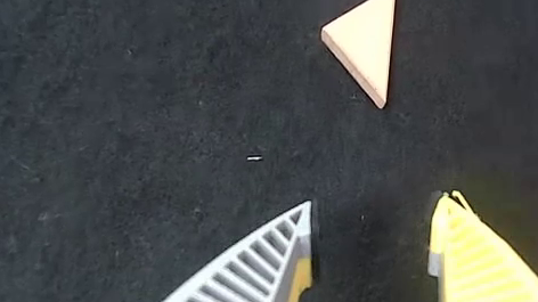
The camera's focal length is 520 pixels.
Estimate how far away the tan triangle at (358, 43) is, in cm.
18.8
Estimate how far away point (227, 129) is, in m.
0.173
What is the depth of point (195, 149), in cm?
17.0
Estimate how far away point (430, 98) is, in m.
0.187
